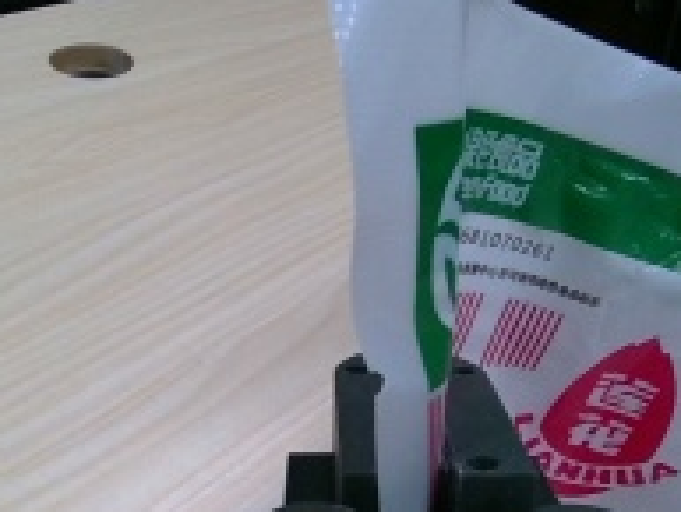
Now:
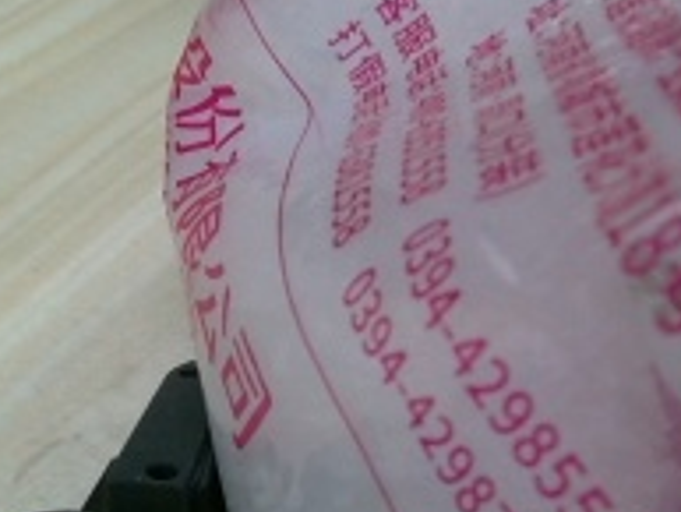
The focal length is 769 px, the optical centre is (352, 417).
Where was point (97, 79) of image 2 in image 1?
[150, 473]
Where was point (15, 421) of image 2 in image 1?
out of view
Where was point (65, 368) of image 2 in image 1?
out of view
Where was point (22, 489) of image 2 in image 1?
out of view
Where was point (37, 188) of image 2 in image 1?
out of view
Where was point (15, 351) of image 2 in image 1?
out of view
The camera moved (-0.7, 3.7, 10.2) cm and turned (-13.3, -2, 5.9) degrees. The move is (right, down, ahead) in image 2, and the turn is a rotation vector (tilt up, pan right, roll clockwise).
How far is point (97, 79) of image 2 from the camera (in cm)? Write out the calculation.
Same point in image 1: (150, 473)
Lens distortion: small
Corrected for the turn = (150, 473) rotated by (13.3, 2, -5.9) degrees = (175, 313)
Parallax in y = 313 - 79 = 234 px
Pixels from centre = 313 - 417 = -104 px
Depth = (focal length * move down - pixels from centre * move ahead) / parallax = (769 * 3.7 - (-104) * 10.2) / 234 = (2845.3 - (-1060.8)) / 234 = 3906.1 / 234 = 16.7 cm
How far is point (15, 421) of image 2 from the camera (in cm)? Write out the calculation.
Same point in image 1: out of view, so can't triangulate
Depth: about 12.3 cm
